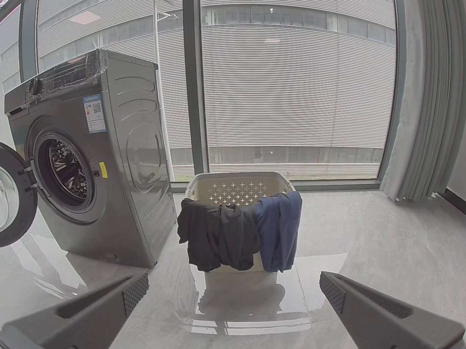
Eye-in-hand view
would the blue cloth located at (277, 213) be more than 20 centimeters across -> nope
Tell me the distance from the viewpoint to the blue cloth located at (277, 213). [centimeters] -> 55.2 centimeters
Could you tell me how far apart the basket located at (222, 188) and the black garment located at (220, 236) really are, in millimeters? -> 284 millimeters
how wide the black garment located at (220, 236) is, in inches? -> 10.6 inches
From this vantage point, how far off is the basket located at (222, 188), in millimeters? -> 814 millimeters
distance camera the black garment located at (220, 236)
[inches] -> 22.2 inches
